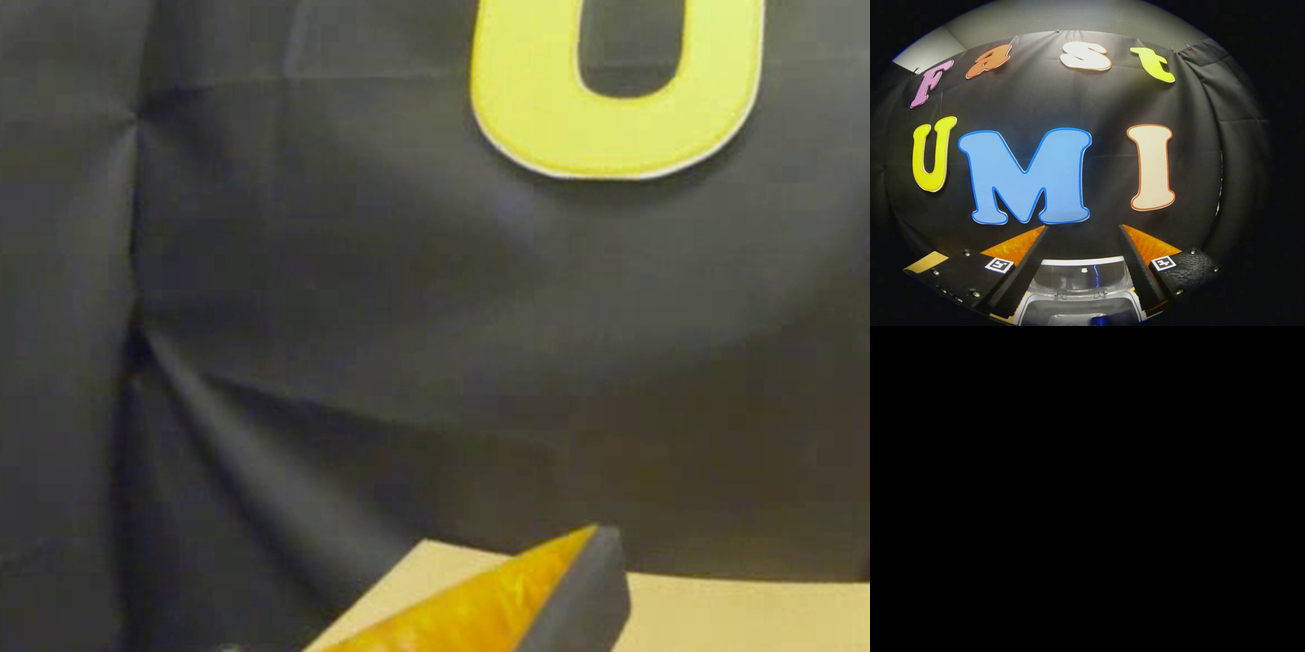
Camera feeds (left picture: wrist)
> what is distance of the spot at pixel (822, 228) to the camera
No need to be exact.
0.54 metres
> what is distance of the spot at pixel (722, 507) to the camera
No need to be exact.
0.67 metres
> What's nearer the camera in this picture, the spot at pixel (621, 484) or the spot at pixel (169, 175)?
The spot at pixel (621, 484)
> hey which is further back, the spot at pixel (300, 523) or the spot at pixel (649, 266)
The spot at pixel (300, 523)
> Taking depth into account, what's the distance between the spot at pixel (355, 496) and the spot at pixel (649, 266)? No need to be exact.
0.49 metres
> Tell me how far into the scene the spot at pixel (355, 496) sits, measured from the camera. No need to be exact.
0.87 metres
